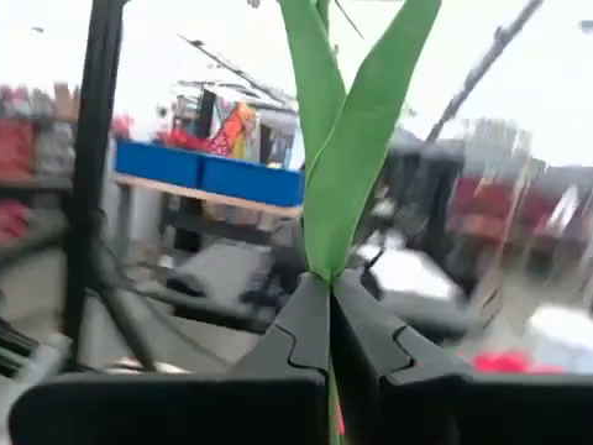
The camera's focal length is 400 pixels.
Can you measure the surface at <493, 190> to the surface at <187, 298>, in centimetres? approx. 383.2 cm
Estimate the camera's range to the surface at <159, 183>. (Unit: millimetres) approx. 2229 mm
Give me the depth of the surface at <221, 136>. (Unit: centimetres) approx. 363.7 cm
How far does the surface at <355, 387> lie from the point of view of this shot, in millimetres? approx. 77 mm
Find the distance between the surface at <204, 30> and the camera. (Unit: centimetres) approx. 390.9 cm
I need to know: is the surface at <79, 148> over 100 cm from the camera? no
